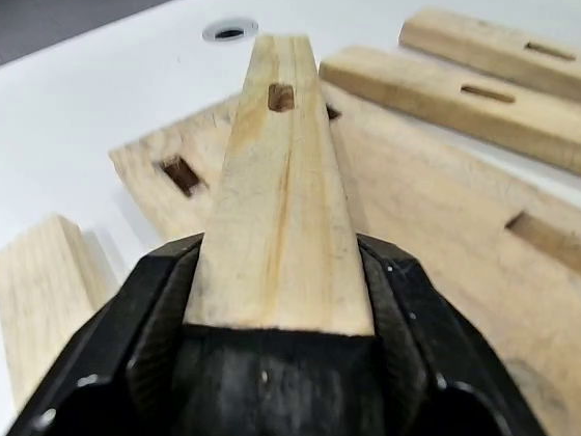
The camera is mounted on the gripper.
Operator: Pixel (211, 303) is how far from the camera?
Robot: 6.9 cm
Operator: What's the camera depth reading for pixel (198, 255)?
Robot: 7.6 cm
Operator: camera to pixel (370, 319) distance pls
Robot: 6.6 cm
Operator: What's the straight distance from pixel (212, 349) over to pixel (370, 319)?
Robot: 3.4 cm
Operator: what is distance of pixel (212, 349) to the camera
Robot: 6.5 cm
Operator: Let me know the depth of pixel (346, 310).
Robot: 6.6 cm
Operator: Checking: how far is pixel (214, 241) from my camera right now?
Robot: 7.9 cm
